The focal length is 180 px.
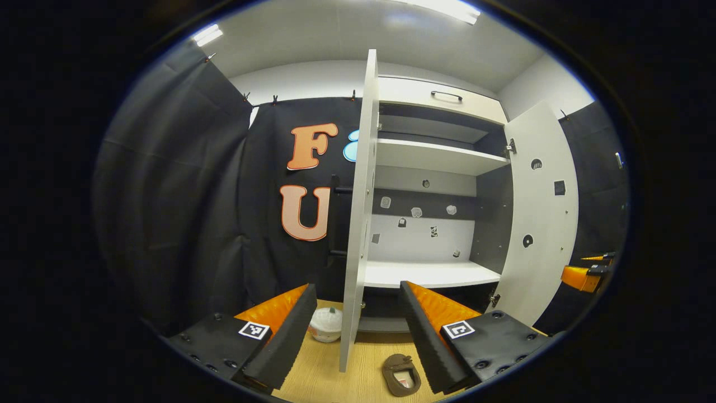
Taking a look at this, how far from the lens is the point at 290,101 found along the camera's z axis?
1071 mm

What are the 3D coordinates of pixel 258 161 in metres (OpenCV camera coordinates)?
(-0.661, -0.328, 1.035)

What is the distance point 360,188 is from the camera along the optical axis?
26.0 centimetres

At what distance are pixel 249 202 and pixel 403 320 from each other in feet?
3.695

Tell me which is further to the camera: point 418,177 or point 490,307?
point 418,177

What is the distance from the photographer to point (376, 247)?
76.9cm

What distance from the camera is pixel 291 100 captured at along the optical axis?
1071mm

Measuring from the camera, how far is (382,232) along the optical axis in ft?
2.524

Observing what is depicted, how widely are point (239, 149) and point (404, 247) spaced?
123.9 cm

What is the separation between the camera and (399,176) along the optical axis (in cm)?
77.1

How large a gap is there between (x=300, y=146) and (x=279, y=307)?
110.8 cm

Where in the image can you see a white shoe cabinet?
[431, 275]

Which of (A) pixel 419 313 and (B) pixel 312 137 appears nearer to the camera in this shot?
(A) pixel 419 313

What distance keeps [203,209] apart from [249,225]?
0.360 meters

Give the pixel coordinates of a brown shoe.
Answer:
[401,375]

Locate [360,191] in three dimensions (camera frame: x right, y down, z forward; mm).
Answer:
(4, -22, 259)

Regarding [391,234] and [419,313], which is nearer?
[419,313]

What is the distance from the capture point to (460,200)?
2.474ft

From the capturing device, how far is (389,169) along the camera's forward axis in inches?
30.49
